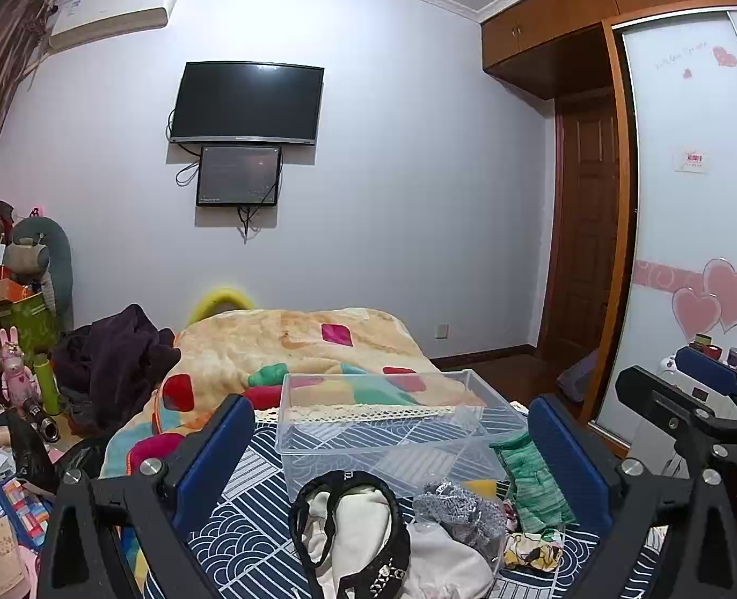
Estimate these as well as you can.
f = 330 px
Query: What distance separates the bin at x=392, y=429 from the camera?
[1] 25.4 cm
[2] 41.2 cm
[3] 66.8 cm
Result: [2] 41.2 cm
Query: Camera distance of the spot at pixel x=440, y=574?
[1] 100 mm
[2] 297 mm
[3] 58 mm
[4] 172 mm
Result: [4] 172 mm
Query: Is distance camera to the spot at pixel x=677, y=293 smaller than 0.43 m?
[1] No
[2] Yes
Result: [1] No
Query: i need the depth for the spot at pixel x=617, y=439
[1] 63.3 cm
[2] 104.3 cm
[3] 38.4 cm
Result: [2] 104.3 cm
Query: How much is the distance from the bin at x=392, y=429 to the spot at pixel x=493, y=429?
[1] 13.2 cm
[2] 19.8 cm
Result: [1] 13.2 cm
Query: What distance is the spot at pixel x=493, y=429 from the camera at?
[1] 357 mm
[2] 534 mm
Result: [1] 357 mm
